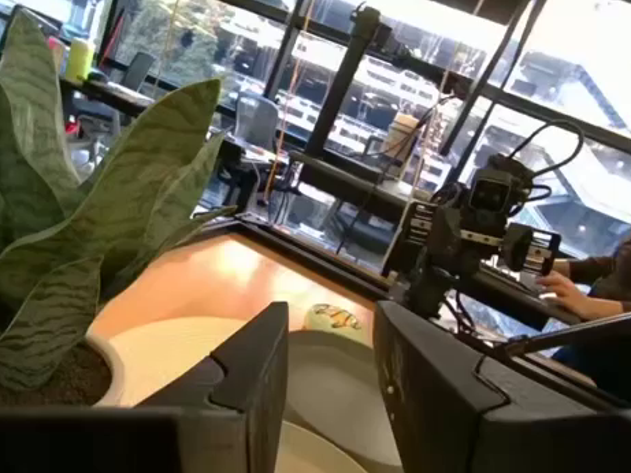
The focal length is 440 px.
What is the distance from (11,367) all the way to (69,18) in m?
4.957

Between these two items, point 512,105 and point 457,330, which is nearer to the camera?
point 457,330

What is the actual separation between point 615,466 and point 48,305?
208mm

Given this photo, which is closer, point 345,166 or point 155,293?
point 155,293

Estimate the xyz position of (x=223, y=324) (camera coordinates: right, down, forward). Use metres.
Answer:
(-0.099, 0.095, 0.472)

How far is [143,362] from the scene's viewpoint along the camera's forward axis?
0.363m

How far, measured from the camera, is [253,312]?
1.985ft

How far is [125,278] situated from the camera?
21.1cm

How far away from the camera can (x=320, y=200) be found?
1.701m

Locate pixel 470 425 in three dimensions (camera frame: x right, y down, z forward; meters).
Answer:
(0.022, 0.028, 0.065)

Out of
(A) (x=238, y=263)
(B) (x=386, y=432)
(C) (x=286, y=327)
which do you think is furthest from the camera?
(A) (x=238, y=263)

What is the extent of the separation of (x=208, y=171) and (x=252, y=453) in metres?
0.230

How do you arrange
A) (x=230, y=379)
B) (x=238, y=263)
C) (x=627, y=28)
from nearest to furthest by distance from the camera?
(x=230, y=379) < (x=238, y=263) < (x=627, y=28)

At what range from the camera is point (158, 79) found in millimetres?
4068

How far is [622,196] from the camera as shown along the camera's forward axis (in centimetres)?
335.3

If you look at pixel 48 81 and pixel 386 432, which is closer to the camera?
pixel 48 81

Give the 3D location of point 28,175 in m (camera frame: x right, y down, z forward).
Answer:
(-0.136, -0.029, 0.202)

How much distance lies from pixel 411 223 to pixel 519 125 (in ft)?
10.609

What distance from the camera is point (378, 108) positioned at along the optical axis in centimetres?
277.8

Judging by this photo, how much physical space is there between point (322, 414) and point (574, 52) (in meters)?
3.695

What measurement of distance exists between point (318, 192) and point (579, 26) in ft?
8.955

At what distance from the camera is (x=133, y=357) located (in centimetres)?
36.3

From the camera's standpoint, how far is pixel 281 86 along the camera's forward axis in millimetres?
3716
